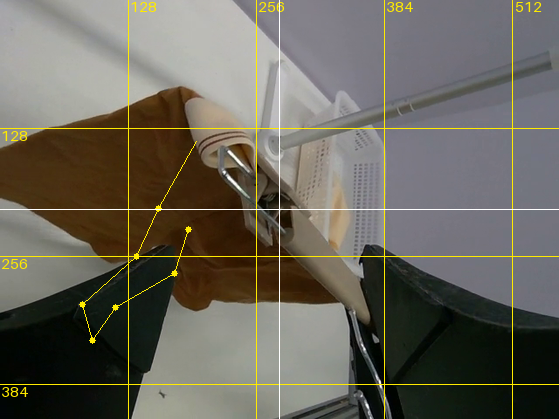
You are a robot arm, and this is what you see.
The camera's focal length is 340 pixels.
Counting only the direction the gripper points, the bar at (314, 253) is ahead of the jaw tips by 0.020 meters.
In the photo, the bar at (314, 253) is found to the right of the gripper.
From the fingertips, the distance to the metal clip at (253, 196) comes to 0.029 meters.
